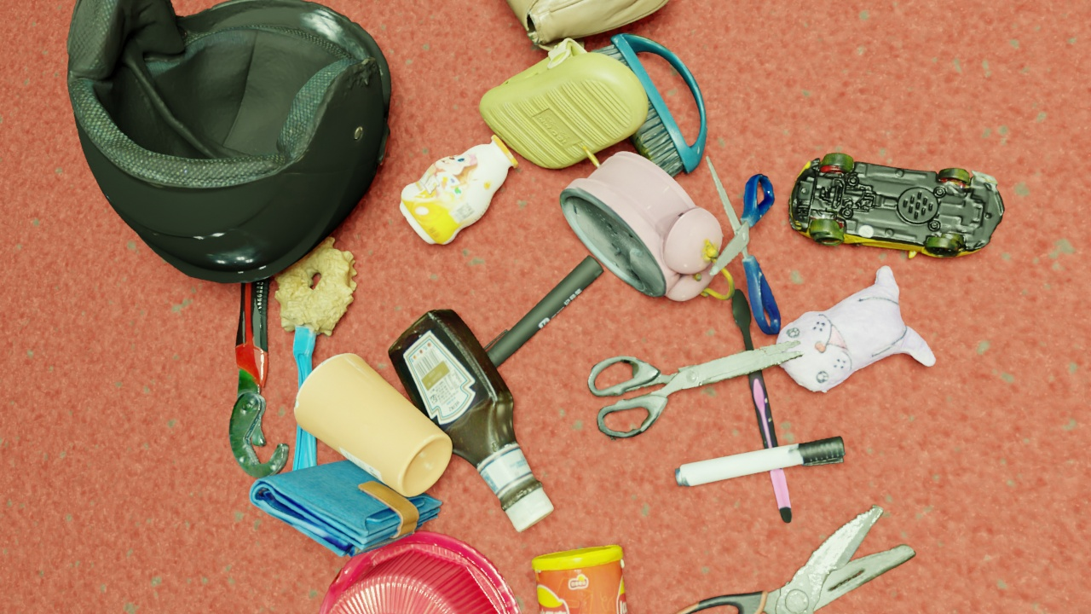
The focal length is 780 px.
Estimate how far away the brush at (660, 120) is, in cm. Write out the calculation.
Edge pixels: (630, 34), (689, 172)
True size across the view ≈ 13.0 cm
Size in pixels = sqrt((689 - 630)^2 + (172 - 34)^2) = 150 px
Distance = focal length * true size / size in pixels = 780 * 13.0 / 150 = 67.6 cm
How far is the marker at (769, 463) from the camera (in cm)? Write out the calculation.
Edge pixels: (675, 477), (844, 447)
True size across the view ≈ 13.3 cm
Size in pixels = sqrt((844 - 675)^2 + (477 - 447)^2) = 172 px
Distance = focal length * true size / size in pixels = 780 * 13.3 / 172 = 60.3 cm
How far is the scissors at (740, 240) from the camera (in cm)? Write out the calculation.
Edge pixels: (758, 174), (765, 334)
True size across the view ≈ 12.3 cm
Size in pixels = sqrt((765 - 758)^2 + (334 - 174)^2) = 160 px
Distance = focal length * true size / size in pixels = 780 * 12.3 / 160 = 60.0 cm
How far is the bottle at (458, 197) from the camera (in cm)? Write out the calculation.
Edge pixels: (411, 227), (509, 149)
True size across the view ≈ 11.2 cm
Size in pixels = sqrt((509 - 411)^2 + (227 - 149)^2) = 125 px
Distance = focal length * true size / size in pixels = 780 * 11.2 / 125 = 69.9 cm
